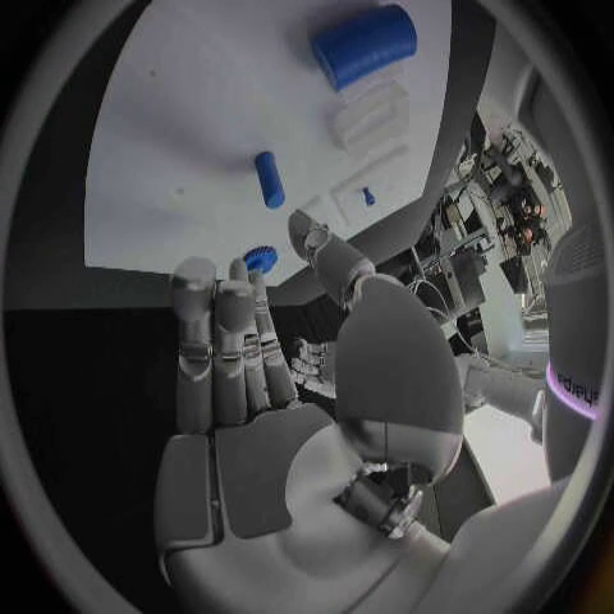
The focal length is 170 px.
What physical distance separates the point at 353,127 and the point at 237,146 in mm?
109

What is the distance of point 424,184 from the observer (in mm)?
245

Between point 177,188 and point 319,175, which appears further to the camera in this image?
point 319,175

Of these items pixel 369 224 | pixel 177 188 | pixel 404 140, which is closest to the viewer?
pixel 177 188

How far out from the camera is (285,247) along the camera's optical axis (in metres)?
0.293

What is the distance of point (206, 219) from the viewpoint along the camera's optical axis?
0.519 feet

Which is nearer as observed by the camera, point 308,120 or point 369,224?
point 308,120

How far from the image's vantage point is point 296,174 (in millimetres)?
162

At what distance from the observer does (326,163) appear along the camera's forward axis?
0.160 metres

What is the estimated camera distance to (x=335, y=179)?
0.614ft

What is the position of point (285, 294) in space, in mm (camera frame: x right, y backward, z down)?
(-56, -589, -32)

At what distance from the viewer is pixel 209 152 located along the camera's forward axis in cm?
9.5

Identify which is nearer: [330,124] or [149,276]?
[330,124]

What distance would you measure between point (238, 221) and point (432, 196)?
410mm

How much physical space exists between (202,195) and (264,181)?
61 millimetres

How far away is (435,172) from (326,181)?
22.7 cm

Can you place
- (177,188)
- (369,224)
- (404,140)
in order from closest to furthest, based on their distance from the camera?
(177,188) → (404,140) → (369,224)

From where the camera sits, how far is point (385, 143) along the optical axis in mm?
150

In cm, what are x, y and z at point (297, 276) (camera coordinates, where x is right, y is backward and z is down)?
(-1.3, -46.7, -6.5)

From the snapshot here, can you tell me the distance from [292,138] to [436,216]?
1.482 m

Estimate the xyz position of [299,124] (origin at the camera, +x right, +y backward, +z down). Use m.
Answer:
(-0.002, -0.113, -0.121)

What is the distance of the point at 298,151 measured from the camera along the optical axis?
5.43 inches

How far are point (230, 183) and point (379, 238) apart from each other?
413mm
